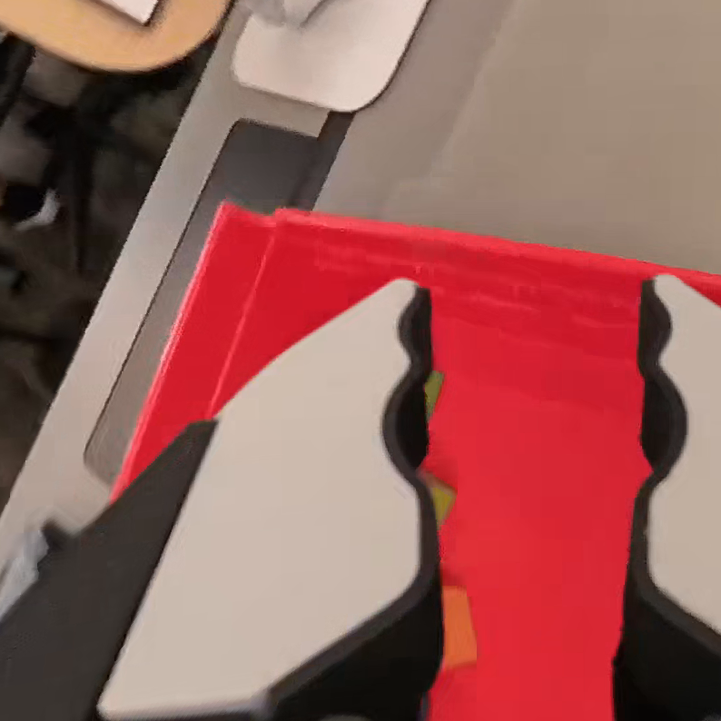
Query: camera to the spot at pixel x=475, y=331 distance pls
(in centimeters)
Result: 34.7 centimetres
Query: How far is the spot at pixel x=148, y=550 from me, looking through this camera, in centimeters?
Result: 8.3 centimetres
Query: which one is more distant the spot at pixel x=581, y=492 or the spot at pixel x=200, y=1
Result: The spot at pixel x=200, y=1
Query: What is the depth separation between the red bin at x=540, y=410 and the spot at pixel x=338, y=78, the farther of the two, in centimeters?
Result: 15.3 centimetres
Query: From this vantage point, how far off is the spot at pixel x=627, y=303, in centimeters?
Result: 22.0 centimetres
Query: Depth of the spot at pixel x=696, y=261 from the viewer, in centimeters?
Result: 28.0 centimetres
Query: Find the real distance, not the image one, between the spot at pixel x=200, y=1 and the red bin at x=540, y=410. (in centimeters)
Result: 23.7 centimetres
